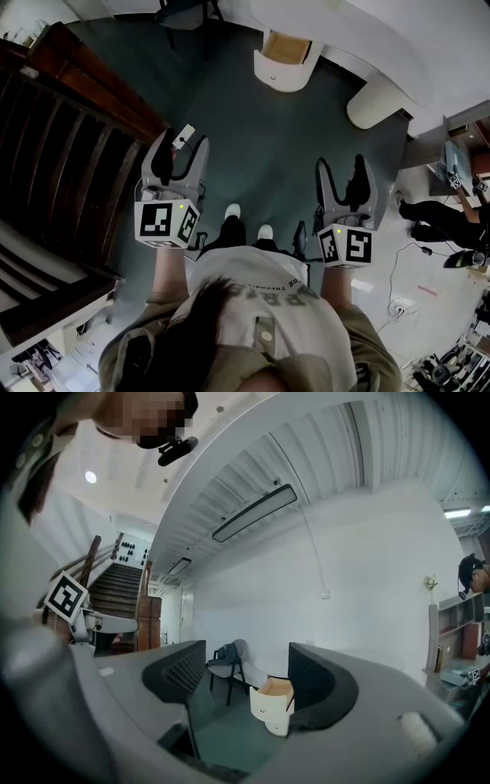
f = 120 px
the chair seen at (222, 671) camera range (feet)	4
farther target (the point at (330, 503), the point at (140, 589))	point at (140, 589)
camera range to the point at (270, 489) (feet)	4
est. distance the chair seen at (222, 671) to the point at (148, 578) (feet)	7
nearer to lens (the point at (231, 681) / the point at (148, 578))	point at (231, 681)
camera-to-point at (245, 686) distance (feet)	4
